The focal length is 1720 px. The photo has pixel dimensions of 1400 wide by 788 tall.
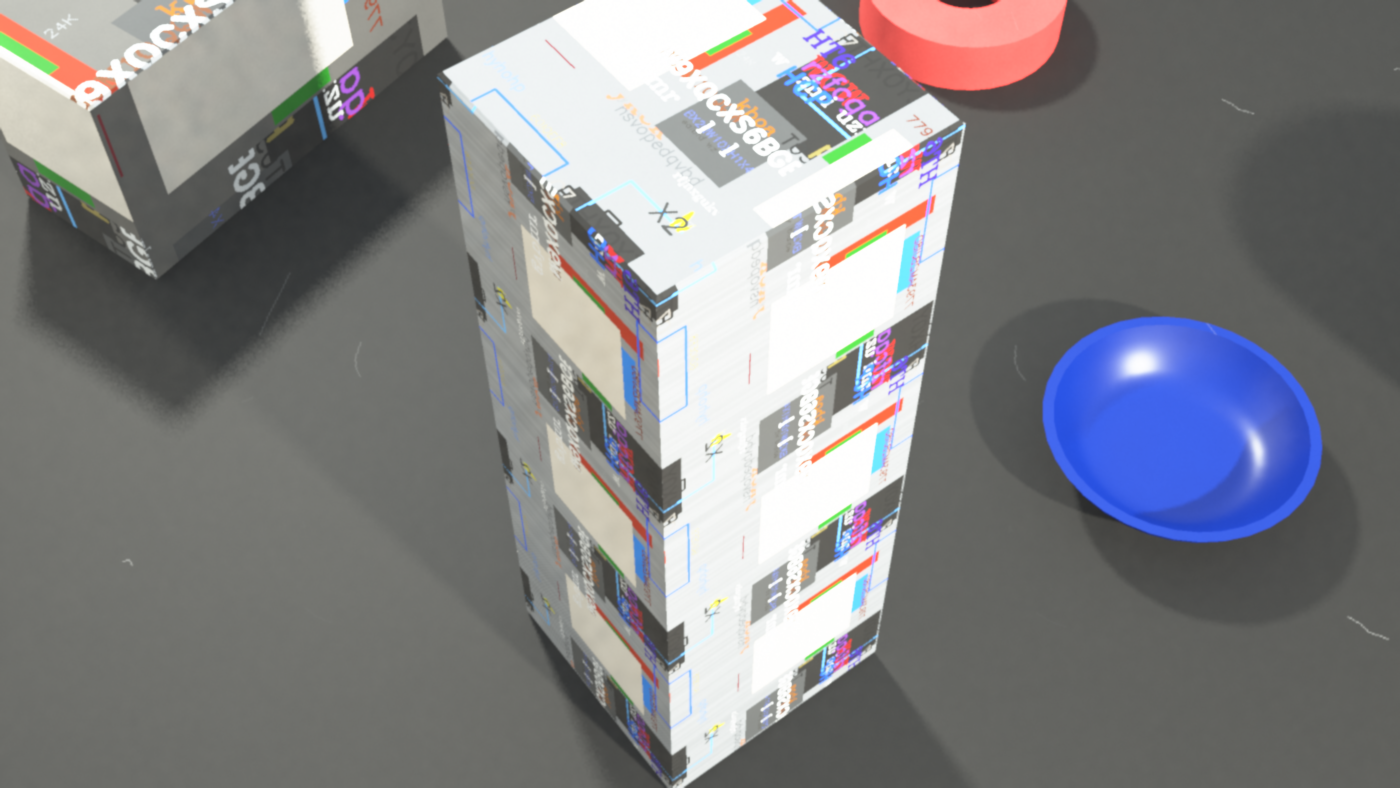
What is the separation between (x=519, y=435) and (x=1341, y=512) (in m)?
0.243

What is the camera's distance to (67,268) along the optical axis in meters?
0.536

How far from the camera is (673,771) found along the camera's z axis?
421mm

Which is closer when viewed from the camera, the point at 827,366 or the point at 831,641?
the point at 827,366

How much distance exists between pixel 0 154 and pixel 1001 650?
1.177ft

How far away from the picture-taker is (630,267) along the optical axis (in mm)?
279

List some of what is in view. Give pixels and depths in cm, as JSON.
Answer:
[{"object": "bowl", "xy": [1182, 429], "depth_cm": 49.4}]

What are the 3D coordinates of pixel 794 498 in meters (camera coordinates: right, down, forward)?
(0.020, 0.022, 0.359)

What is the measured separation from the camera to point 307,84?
0.546m

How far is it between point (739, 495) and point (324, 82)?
0.275 m

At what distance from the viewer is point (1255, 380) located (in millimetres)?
493

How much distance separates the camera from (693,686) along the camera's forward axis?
393 millimetres

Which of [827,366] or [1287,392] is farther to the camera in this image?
[1287,392]

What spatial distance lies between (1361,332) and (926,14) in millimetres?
174

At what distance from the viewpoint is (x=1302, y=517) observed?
18.94 inches

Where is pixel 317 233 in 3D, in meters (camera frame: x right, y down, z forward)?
(-0.121, -0.051, 0.544)

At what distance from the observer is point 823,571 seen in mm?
396

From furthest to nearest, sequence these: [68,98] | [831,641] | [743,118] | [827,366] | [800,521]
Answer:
[68,98] → [831,641] → [800,521] → [827,366] → [743,118]
